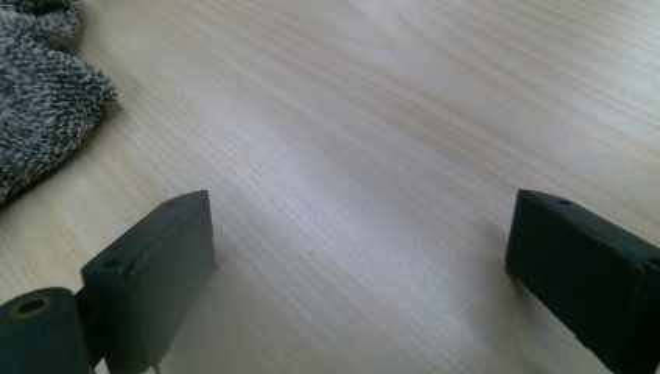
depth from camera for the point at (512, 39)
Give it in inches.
Approximately 5.6 in

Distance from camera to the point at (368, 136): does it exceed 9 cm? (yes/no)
Yes

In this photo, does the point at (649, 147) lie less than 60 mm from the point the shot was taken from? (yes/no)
No

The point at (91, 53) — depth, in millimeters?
Approximately 143 mm

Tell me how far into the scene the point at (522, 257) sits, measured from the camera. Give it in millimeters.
Approximately 84 mm

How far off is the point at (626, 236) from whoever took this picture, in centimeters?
Approximately 6.3 cm

